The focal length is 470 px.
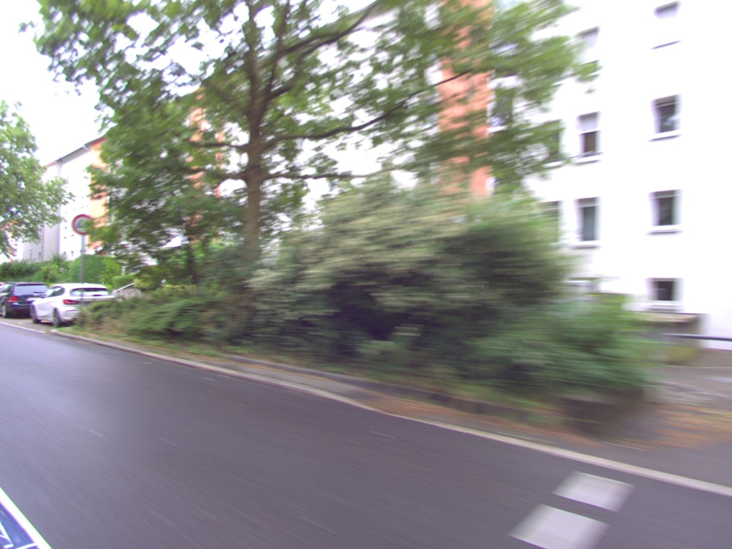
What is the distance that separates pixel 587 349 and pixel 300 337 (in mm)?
4181

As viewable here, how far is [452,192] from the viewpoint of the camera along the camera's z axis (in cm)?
589

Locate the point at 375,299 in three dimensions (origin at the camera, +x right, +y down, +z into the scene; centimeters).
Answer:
(12, 33, 635)

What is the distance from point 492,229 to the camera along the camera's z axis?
5308 mm

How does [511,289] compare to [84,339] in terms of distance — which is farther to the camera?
[84,339]

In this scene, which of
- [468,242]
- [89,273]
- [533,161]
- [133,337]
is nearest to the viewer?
[468,242]

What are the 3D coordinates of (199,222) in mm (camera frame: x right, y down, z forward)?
(-4103, -1241, 11587)

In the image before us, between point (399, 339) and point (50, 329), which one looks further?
point (50, 329)

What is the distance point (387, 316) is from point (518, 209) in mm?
2343

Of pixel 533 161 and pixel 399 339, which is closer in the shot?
pixel 399 339

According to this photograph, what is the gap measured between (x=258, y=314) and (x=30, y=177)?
44.3 metres

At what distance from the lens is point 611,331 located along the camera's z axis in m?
5.14

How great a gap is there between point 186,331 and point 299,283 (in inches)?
127

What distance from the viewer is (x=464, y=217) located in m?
5.62

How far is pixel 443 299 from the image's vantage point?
17.8ft

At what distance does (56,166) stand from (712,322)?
61.9 meters

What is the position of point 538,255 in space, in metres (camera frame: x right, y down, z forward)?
(1.87, -0.21, 5.14)

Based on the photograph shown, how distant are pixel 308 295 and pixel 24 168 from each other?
1575 inches

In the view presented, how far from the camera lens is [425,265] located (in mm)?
5455

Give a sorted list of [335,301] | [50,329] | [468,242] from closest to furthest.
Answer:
[468,242] < [335,301] < [50,329]

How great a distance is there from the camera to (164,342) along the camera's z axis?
965 cm

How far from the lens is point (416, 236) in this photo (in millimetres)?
5557

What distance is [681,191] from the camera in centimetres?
1341
